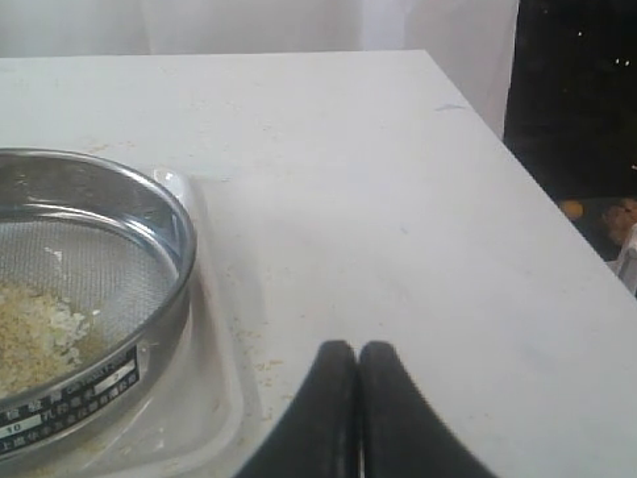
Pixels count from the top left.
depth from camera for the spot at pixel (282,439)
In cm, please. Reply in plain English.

Seen from the camera, the spot at pixel (282,439) lies at a depth of 8.6 centimeters.

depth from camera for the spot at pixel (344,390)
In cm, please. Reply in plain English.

Seen from the camera, the spot at pixel (344,390) lies at a depth of 9.7 centimeters.

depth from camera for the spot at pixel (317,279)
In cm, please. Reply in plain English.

Seen from the camera, the spot at pixel (317,279) lies at a depth of 40.0 centimeters.

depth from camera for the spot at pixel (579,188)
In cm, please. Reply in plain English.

Seen from the camera, the spot at pixel (579,188) lies at a depth of 158.3 centimeters.

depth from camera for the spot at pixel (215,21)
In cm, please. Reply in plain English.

Seen from the camera, the spot at pixel (215,21) lies at a depth of 70.1 centimeters.

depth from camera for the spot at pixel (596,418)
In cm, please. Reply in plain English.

Seen from the camera, the spot at pixel (596,418) lies at a depth of 32.0 centimeters.

